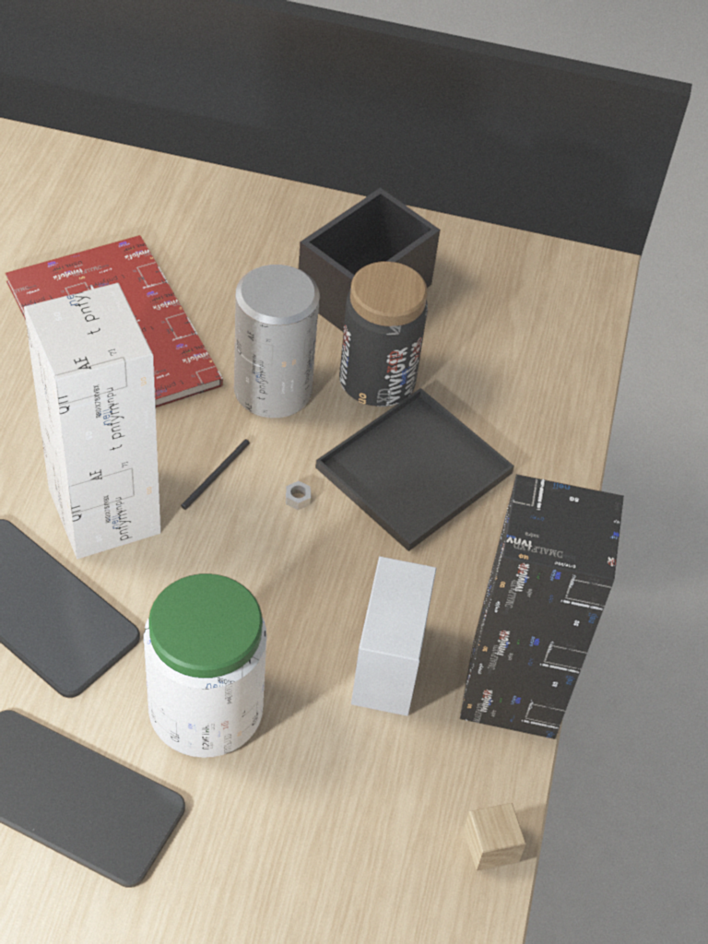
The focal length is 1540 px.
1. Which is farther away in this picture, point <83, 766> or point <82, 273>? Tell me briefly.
Point <82, 273>, by depth.
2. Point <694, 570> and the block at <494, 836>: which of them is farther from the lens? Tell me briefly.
Point <694, 570> is more distant.
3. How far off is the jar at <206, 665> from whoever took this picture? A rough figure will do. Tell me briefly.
The camera is 100 centimeters from the jar at <206, 665>.
